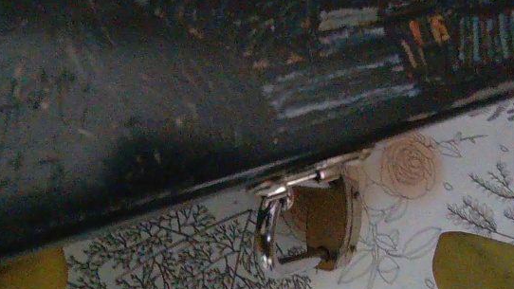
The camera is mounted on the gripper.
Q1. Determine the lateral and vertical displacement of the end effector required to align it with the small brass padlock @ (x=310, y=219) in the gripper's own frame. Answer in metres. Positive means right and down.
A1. [0.023, 0.020]

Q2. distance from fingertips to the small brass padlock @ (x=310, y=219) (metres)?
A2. 0.048

